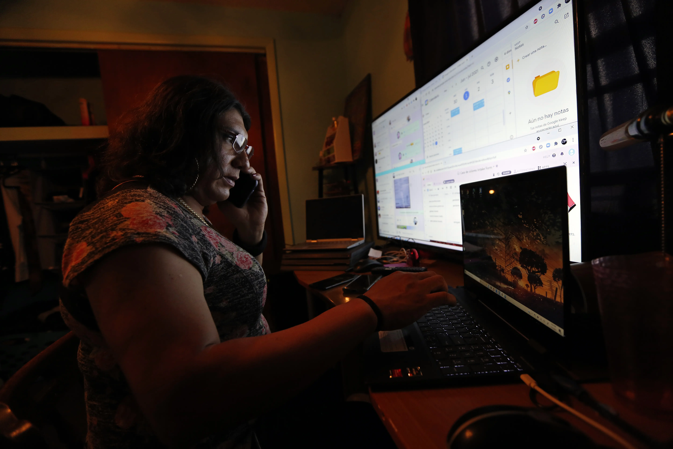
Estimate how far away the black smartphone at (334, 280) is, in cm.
103.8
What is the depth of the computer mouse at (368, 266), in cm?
120.8
